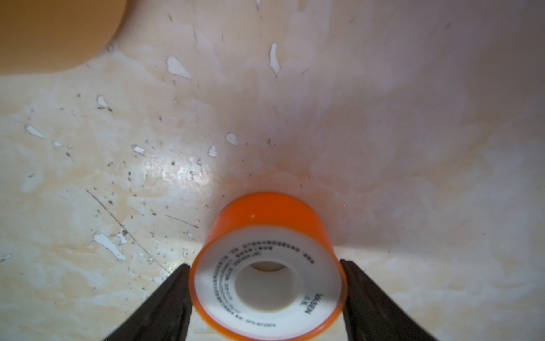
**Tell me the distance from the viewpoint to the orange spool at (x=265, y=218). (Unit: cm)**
7.9

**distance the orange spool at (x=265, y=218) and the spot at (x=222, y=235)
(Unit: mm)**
18

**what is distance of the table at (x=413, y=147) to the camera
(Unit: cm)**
9.2

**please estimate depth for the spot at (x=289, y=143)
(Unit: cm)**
9.2

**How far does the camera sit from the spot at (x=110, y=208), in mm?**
106

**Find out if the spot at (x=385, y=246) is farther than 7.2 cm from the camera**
Yep.

